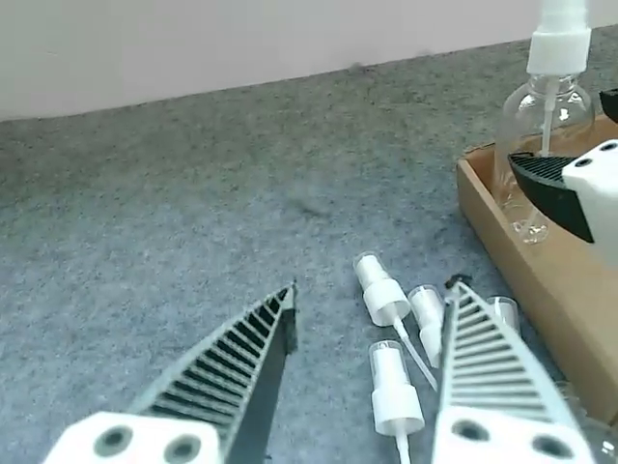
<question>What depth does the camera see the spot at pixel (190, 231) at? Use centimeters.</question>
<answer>Its depth is about 33.7 centimeters.</answer>
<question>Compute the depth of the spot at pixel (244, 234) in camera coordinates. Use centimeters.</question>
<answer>I'd estimate 32.2 centimeters.</answer>
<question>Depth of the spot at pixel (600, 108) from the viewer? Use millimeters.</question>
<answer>324 millimeters, roughly.</answer>
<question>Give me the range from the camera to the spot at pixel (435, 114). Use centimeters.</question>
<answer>Estimated at 36.1 centimeters.</answer>
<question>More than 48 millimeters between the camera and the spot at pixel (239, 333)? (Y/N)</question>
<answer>Y</answer>
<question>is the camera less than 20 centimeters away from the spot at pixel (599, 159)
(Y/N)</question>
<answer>Y</answer>
